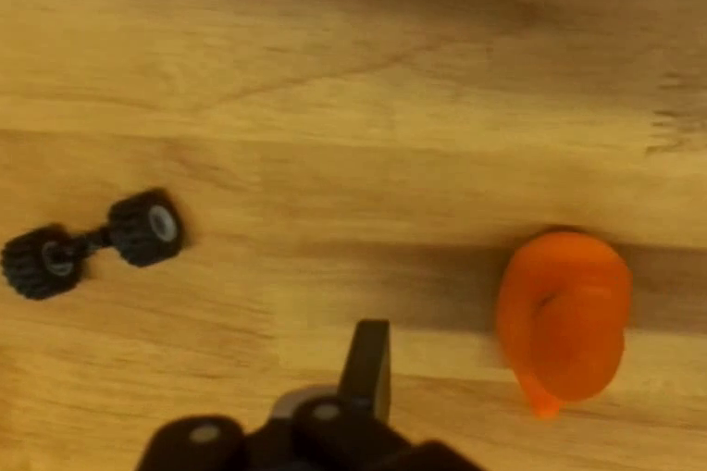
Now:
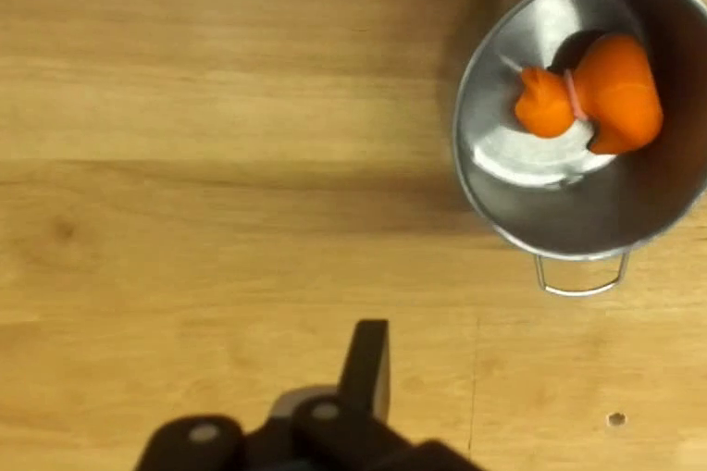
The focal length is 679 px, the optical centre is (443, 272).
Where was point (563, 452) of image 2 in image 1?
out of view
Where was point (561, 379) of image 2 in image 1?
out of view
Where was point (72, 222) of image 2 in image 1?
hidden
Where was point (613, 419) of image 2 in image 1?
out of view
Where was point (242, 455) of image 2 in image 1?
on the gripper
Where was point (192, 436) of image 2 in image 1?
on the gripper
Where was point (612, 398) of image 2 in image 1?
out of view
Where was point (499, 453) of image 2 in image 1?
out of view
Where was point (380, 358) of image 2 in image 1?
on the gripper
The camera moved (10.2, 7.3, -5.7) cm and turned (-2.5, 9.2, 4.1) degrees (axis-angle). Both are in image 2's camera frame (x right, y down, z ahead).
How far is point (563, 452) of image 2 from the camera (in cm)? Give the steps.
Match in image 1: out of view, so can't triangulate
Depth: about 37.9 cm
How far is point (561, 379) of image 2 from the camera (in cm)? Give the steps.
Match in image 1: out of view, so can't triangulate
Depth: about 35.6 cm
